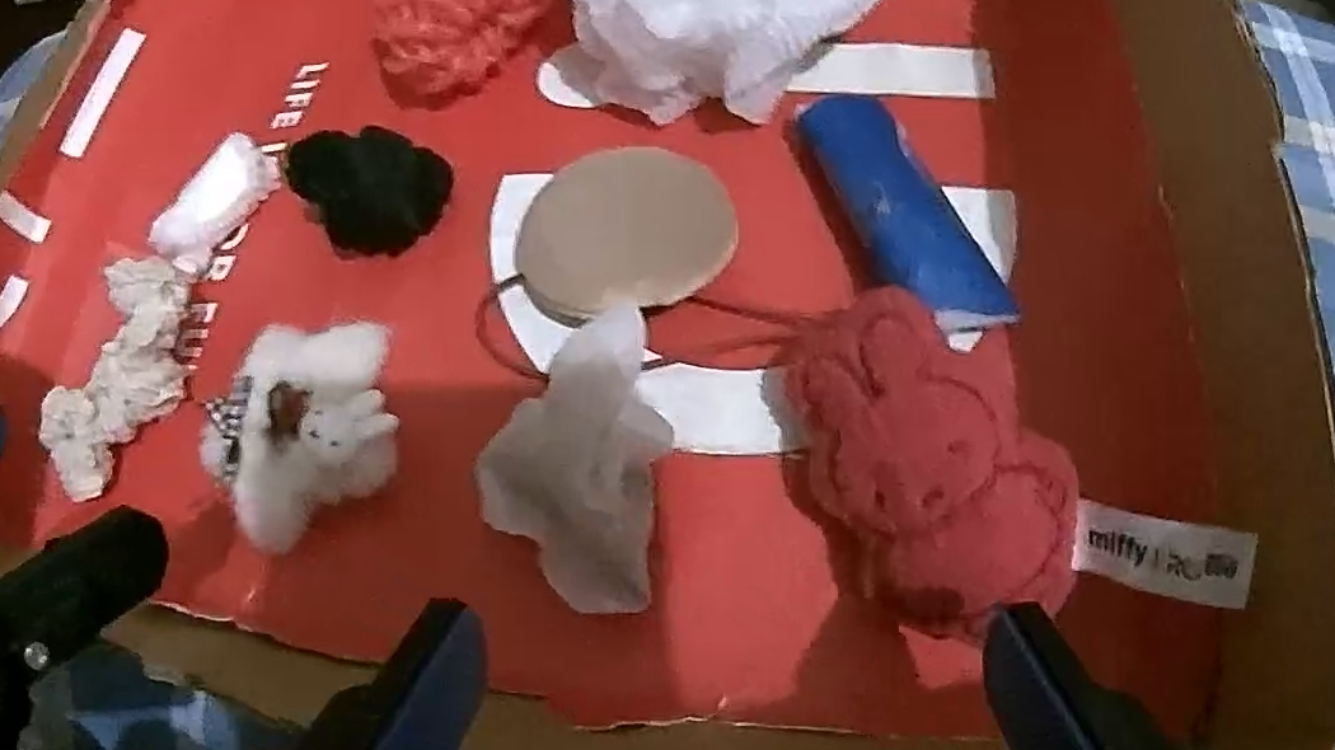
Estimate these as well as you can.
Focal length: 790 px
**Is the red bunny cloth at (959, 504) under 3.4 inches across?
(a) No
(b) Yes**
b

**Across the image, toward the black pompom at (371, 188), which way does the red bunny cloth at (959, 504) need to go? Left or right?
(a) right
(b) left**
b

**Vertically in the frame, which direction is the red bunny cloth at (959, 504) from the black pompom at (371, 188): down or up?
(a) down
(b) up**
a

